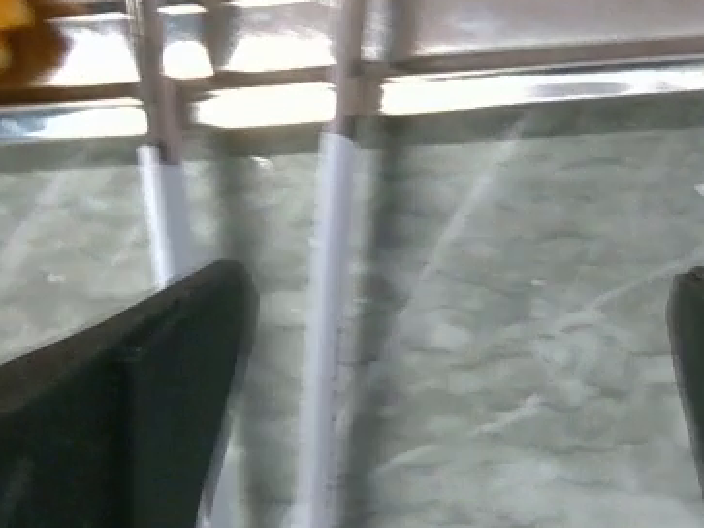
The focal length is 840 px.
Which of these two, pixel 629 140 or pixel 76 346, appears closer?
pixel 76 346

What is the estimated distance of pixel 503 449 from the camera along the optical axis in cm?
20.3

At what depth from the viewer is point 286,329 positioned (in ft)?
0.731

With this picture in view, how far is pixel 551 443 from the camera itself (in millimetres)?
200

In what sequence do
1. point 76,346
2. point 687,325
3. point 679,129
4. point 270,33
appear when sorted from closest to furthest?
point 76,346, point 687,325, point 679,129, point 270,33

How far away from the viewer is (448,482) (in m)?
0.205

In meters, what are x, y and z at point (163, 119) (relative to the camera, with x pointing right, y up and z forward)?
(-0.051, 0.040, 0.240)

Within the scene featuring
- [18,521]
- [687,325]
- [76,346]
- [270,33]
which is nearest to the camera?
[18,521]

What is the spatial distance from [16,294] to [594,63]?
6.54 inches

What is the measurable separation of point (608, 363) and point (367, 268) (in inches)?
2.55

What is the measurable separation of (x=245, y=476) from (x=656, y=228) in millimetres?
119

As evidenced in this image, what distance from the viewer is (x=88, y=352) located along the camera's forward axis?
0.369 ft

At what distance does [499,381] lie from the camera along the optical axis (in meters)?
0.205

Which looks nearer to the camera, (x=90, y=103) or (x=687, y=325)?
(x=687, y=325)

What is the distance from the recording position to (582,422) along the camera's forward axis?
0.650 feet

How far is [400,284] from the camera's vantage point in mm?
216

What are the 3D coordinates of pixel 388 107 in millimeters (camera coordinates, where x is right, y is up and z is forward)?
(10, 41, 218)

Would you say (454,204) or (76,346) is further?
(454,204)

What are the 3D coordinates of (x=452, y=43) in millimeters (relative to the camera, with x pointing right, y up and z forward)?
(27, 59, 220)

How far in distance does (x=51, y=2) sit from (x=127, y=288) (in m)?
0.089

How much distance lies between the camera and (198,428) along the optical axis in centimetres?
13.8

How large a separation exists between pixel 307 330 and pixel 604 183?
3.31 inches

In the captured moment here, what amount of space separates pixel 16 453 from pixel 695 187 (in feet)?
0.536
